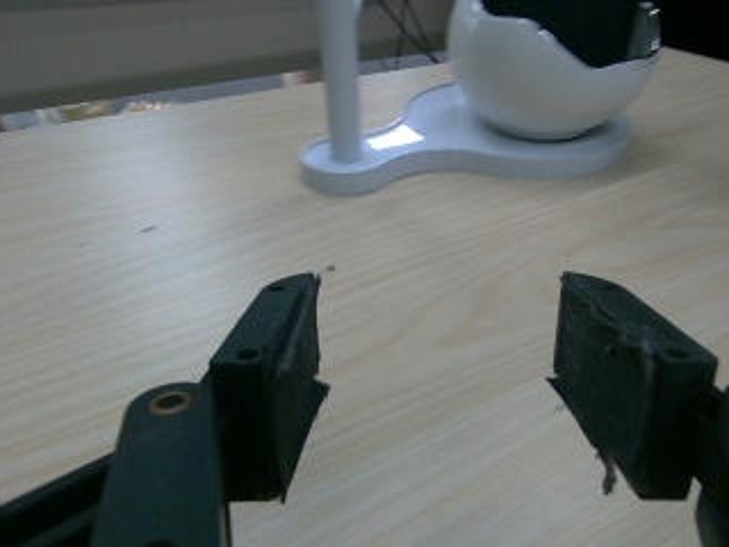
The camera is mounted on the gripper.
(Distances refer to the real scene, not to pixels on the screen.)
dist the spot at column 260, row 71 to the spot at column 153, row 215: 132.7 centimetres
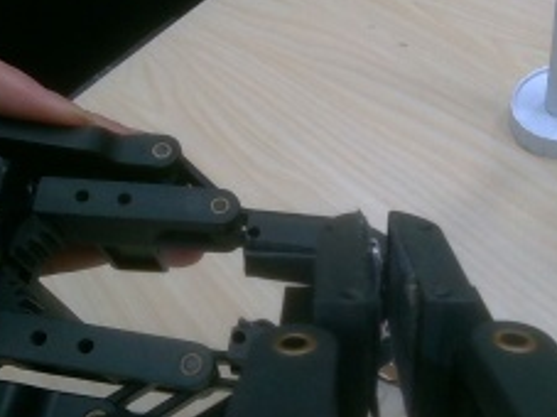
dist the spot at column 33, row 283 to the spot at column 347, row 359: 10.2 centimetres
